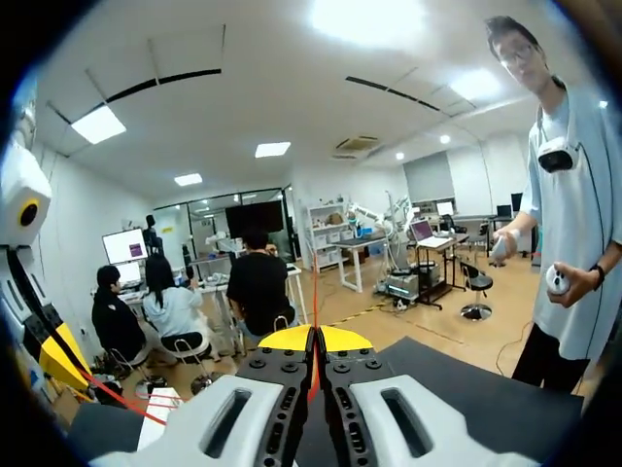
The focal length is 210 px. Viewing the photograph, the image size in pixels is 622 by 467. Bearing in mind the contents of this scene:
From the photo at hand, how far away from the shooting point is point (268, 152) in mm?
3565

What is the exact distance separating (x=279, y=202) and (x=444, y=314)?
219.2 centimetres

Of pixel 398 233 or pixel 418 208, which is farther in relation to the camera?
pixel 418 208

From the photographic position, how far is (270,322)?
135.0cm

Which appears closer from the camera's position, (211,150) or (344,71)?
(344,71)

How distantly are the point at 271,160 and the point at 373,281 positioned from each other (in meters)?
3.128

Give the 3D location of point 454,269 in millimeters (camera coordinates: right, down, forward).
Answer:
(1855, 432, 2278)

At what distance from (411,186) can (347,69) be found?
4627mm

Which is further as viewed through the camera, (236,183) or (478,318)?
(236,183)

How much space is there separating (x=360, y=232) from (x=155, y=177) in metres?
4.170

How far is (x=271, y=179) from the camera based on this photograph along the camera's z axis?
18.148 ft

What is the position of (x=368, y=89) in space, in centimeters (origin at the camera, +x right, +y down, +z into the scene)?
(61.3, -173.0, 187.2)

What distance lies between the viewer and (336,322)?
222.6cm

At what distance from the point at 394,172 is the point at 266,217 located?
15.460 ft

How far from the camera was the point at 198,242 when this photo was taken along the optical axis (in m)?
5.005

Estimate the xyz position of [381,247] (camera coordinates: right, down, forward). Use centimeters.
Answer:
(181.3, 27.3, 549.9)

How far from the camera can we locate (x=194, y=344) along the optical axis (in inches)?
40.83

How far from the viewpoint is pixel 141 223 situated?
12.183 ft

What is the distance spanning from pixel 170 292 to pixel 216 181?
4.361 m

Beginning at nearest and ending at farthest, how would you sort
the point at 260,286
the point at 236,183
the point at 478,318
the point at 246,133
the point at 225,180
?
1. the point at 260,286
2. the point at 478,318
3. the point at 246,133
4. the point at 225,180
5. the point at 236,183

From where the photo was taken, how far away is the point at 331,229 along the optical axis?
15.674 ft

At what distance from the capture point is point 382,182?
17.767 feet

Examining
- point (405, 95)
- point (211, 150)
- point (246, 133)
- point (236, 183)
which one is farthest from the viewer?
point (236, 183)
